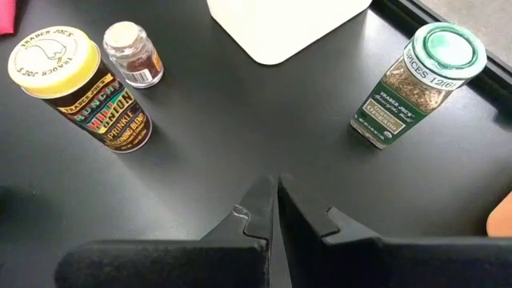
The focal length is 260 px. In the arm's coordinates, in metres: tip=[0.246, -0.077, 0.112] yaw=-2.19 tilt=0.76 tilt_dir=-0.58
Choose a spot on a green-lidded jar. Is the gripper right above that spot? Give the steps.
Green-lidded jar: at (443, 59)
Going straight down, the gripper lands at: (272, 220)
Offset right in the image ≈ 0.103 m
Offset up in the image ≈ 0.082 m
Image right, in the arm's axes = (cos(yaw), sin(yaw)) = (cos(-2.19), sin(-2.19)) = (-0.580, -0.814)
Image up, in the arm's axes = (-sin(yaw), cos(yaw)) = (0.814, -0.580)
Move = offset right × image right + offset up × image up = 0.103 × (-0.580, -0.814) + 0.082 × (0.814, -0.580) = (0.007, -0.131) m
New position = tip + move = (0.246, -0.077) + (0.007, -0.131) = (0.253, -0.208) m
Length of the move = √(0.007² + (-0.131)²) = 0.131 m
Lined up (within 0.02 m)? 0.131 ≥ 0.02, so no
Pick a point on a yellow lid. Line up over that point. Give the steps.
Yellow lid: at (54, 59)
Going straight down, the gripper lands at: (272, 220)
Offset right in the image ≈ -0.131 m
Offset up in the image ≈ 0.079 m
Image right, in the arm's axes = (cos(yaw), sin(yaw)) = (cos(-2.19), sin(-2.19)) = (-0.580, -0.814)
Image up, in the arm's axes = (-sin(yaw), cos(yaw)) = (0.814, -0.580)
Move = offset right × image right + offset up × image up = -0.131 × (-0.580, -0.814) + 0.079 × (0.814, -0.580) = (0.140, 0.061) m
New position = tip + move = (0.246, -0.077) + (0.140, 0.061) = (0.386, -0.016) m
Length of the move = √(0.140² + 0.061²) = 0.153 m
Already lined up (within 0.02 m)? 0.153 ≥ 0.02, so no
